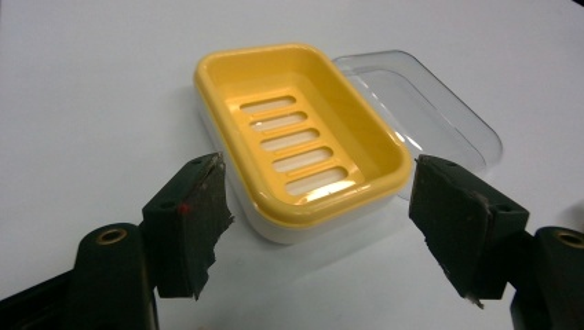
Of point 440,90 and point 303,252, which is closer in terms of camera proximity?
point 303,252

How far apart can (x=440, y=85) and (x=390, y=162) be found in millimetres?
163

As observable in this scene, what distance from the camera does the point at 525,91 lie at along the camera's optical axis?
312 millimetres

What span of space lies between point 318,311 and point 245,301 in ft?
0.116

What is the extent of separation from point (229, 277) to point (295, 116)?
0.115 metres

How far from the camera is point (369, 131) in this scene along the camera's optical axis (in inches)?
7.15

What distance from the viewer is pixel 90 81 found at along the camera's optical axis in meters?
0.210

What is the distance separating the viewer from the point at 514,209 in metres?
0.068

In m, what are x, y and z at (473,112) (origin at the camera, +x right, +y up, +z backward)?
(0.166, 0.048, -0.269)

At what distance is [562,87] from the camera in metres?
0.335

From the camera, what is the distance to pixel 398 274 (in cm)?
16.1

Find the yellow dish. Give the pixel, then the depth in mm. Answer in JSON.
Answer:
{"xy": [300, 138], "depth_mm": 198}

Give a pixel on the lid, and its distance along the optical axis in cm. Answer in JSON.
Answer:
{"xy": [419, 103], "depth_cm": 26.1}

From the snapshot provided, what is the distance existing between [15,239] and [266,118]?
0.145m

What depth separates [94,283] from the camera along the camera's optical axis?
54 mm

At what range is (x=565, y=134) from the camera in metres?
0.275

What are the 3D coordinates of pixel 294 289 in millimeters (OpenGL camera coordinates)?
(2, -62, -147)

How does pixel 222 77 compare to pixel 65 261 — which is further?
pixel 222 77
